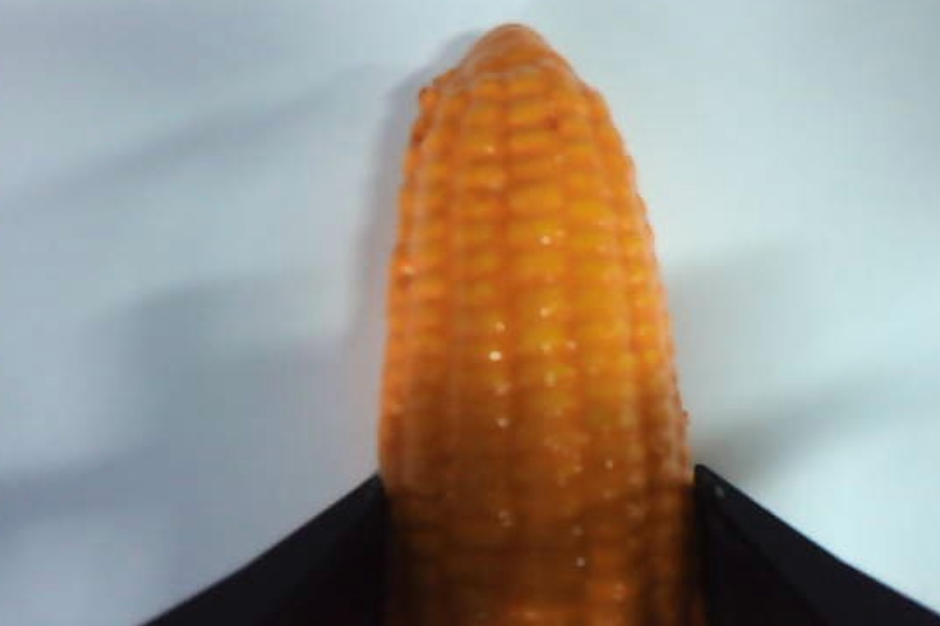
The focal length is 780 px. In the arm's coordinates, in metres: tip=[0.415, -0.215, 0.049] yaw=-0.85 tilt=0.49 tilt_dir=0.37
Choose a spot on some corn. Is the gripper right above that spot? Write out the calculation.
Corn: pixel (547, 616)
Spot straight below the gripper: (542, 495)
Gap right in the picture ~ -0.004 m
Gap up in the picture ~ -0.012 m
Picture right, in the arm's axes = (cos(yaw), sin(yaw)) = (cos(-0.85), sin(-0.85)) = (0.660, -0.751)
Picture up, in the arm's axes = (-sin(yaw), cos(yaw)) = (0.751, 0.660)
Move = gap right * picture right + gap up * picture up = -0.004 * (0.660, -0.751) + (-0.012) * (0.751, 0.660) = (-0.012, -0.005) m
Target = tip + move = (0.415, -0.215) + (-0.012, -0.005) = (0.403, -0.220) m
Length of the move = sqrt((-0.012)**2 + (-0.005)**2) = 0.013 m
Lined up (within 0.02 m)? 0.013 < 0.02, so yes
